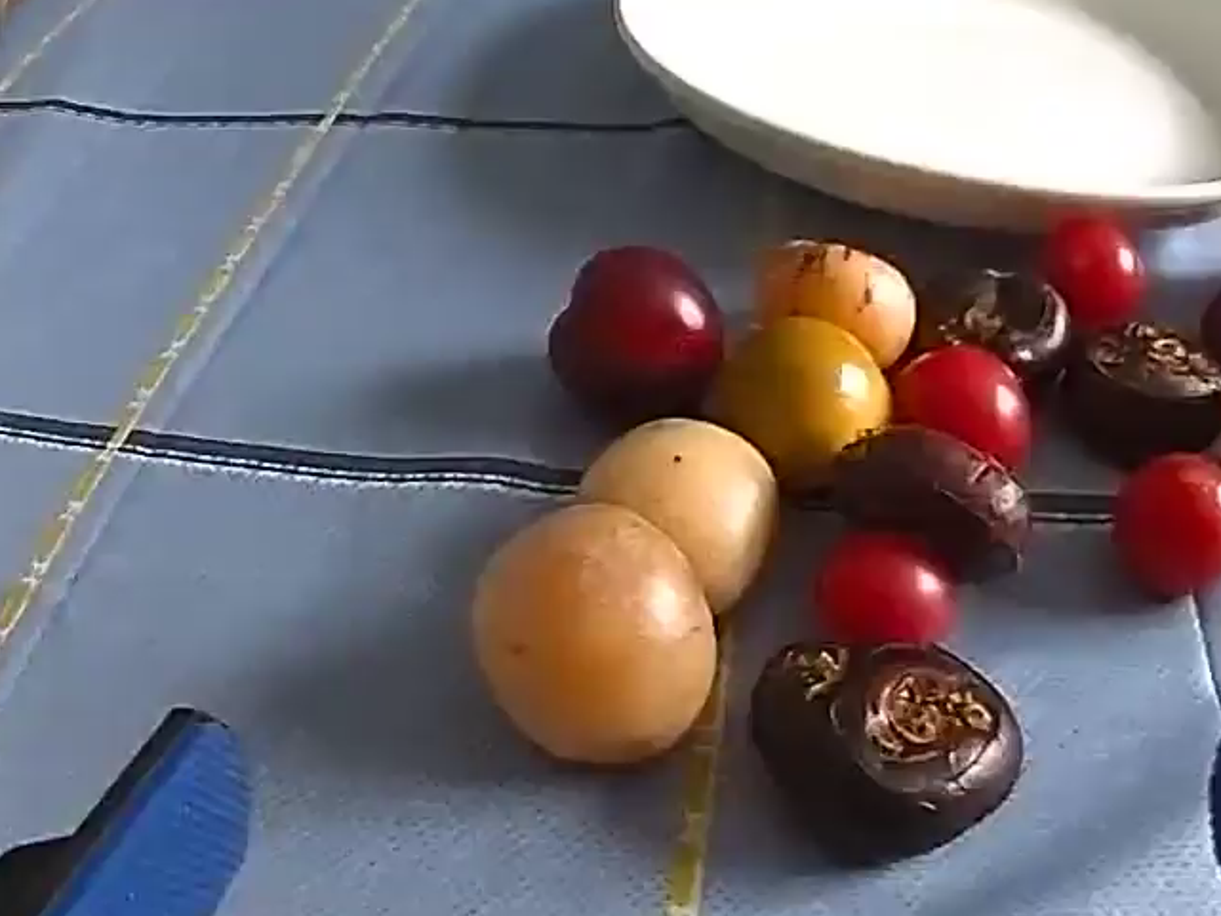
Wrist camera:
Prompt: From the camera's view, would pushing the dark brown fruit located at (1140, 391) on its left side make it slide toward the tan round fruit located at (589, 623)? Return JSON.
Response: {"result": "no"}

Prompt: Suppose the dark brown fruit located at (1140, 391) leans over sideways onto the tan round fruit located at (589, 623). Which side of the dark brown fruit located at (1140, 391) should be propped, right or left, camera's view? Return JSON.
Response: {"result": "left"}

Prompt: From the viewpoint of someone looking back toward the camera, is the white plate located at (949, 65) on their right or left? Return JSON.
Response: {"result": "left"}

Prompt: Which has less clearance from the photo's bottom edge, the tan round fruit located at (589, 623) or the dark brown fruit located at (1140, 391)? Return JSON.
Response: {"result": "the tan round fruit"}

